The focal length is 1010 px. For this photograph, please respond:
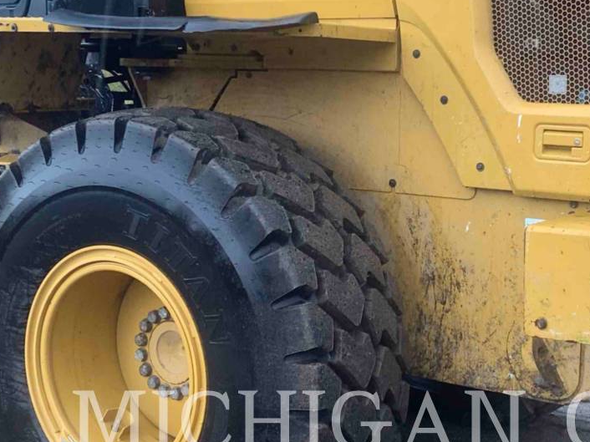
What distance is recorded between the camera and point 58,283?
310 centimetres

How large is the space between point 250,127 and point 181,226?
1.34 feet

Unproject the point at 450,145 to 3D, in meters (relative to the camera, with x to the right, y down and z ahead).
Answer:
(0.43, -0.21, 2.81)

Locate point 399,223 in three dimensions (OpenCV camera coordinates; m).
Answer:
(0.31, 0.01, 2.99)

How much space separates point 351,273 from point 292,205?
0.79ft

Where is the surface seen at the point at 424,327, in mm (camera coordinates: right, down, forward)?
(382, 316, 2985)

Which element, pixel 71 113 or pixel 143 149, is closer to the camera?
pixel 143 149

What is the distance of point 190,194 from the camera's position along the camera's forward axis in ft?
9.00

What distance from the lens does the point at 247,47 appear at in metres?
3.06

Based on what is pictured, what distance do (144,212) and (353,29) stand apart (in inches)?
30.2

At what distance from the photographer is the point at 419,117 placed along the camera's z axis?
2.89 m

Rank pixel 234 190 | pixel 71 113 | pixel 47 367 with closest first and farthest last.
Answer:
pixel 234 190 → pixel 47 367 → pixel 71 113

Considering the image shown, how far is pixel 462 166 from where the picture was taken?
279 cm

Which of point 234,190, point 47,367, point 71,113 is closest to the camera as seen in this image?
point 234,190

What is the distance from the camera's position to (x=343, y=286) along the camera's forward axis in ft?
8.81

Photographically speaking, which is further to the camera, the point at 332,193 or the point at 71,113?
the point at 71,113

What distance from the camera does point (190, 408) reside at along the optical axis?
2879 millimetres

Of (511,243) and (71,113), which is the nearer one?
(511,243)

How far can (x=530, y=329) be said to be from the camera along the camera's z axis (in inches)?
102

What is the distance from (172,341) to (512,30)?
139 cm

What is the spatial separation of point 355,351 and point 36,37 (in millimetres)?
1713

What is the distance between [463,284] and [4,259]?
1.40 metres

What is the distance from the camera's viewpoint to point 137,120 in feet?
9.62
